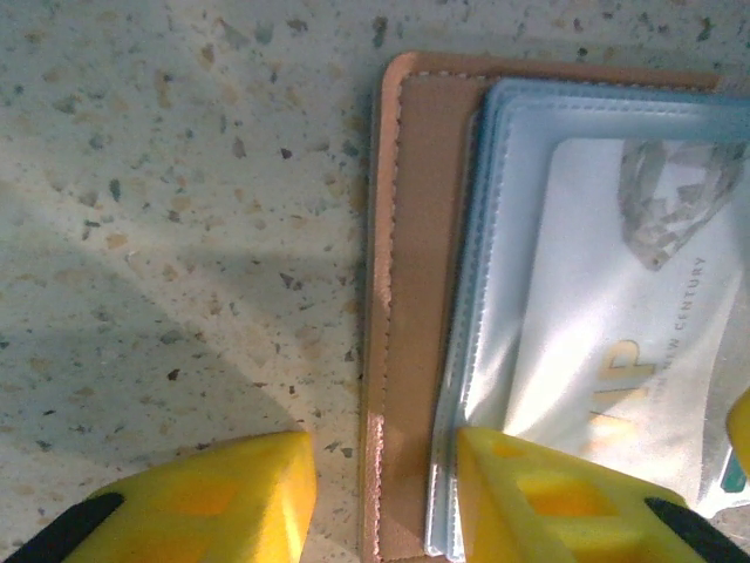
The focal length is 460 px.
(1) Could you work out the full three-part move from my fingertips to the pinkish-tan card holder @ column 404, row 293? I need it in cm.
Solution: Right by 0.4 centimetres, up by 3.4 centimetres, forward by 0.4 centimetres.
